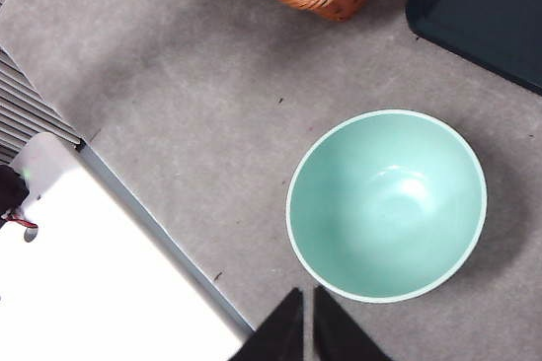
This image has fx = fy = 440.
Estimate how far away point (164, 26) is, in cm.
47.3
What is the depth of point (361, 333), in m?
0.094
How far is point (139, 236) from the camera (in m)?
0.397
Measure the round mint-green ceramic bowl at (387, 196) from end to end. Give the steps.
Physical size ≈ 12.1 cm
Endpoints: (286, 206), (485, 206)
Size in the image = 485 − 286 = 199 px
